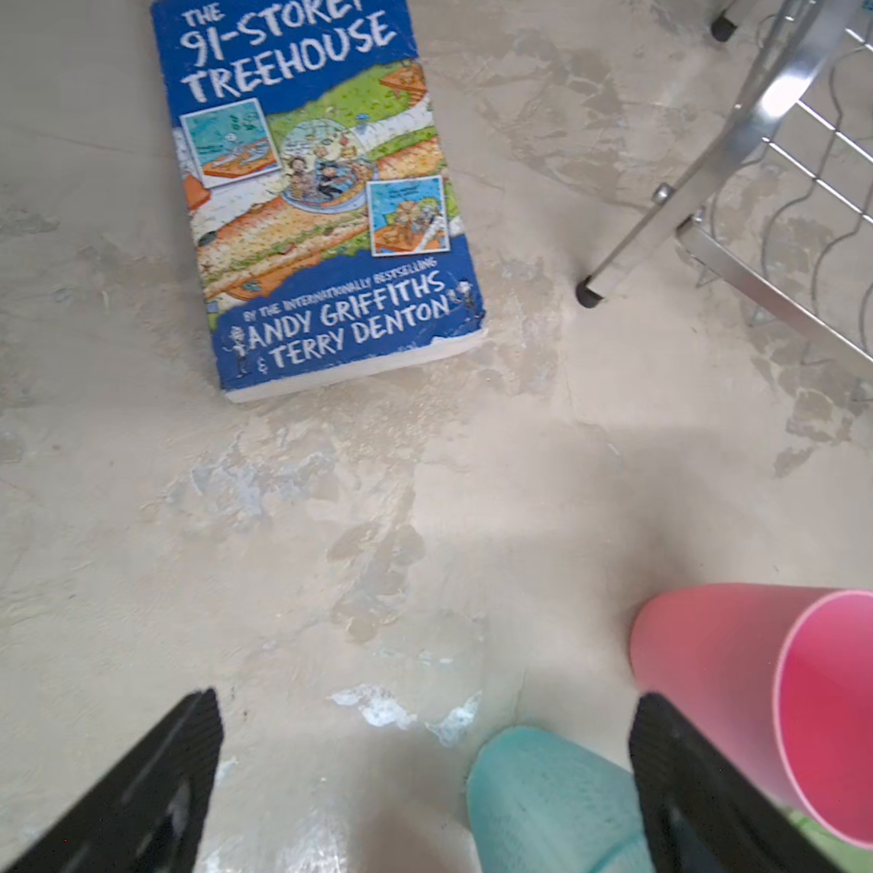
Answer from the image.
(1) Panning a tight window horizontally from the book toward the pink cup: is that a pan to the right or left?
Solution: right
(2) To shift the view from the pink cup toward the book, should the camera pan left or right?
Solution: left
